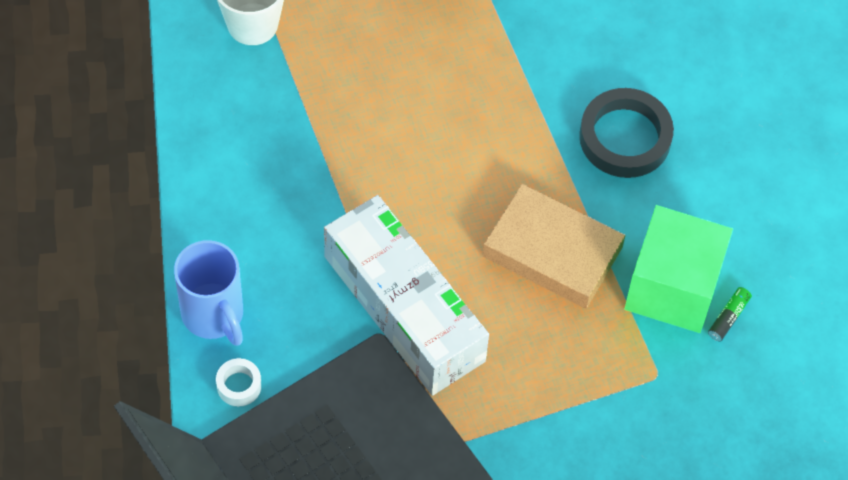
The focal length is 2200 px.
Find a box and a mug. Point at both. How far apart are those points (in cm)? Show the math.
Box: at (405, 294), depth ~ 233.9 cm
Mug: at (210, 291), depth ~ 241.0 cm
Gap in the image plane ~ 21.4 cm
Depth gap = 241.0 - 233.9 = 7.1 cm
Total distance = sqrt(gap in the image plane**2 + depth gap**2) = sqrt(21.4**2 + 7.1**2) = 22.5 cm
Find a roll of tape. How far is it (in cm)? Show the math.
Pixel: (238, 368)
Edges: (238, 359), (238, 405)
Span in pixels = 405 - 359 = 46 px
Real span ~ 5.0 cm
Depth = focal length * real span / span in pixels = 2200 * 5.0 / 46 = 239.1 cm
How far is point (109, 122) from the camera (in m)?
3.543
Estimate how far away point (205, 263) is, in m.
2.371
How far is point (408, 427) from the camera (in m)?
2.332
